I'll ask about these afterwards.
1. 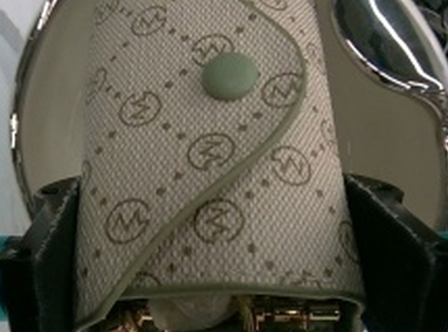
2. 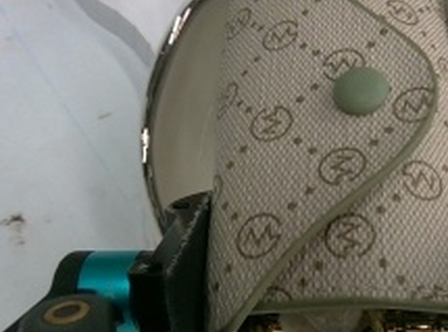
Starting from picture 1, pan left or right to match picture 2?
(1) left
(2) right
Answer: (1) left
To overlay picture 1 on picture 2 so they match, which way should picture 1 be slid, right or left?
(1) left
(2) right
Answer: (2) right
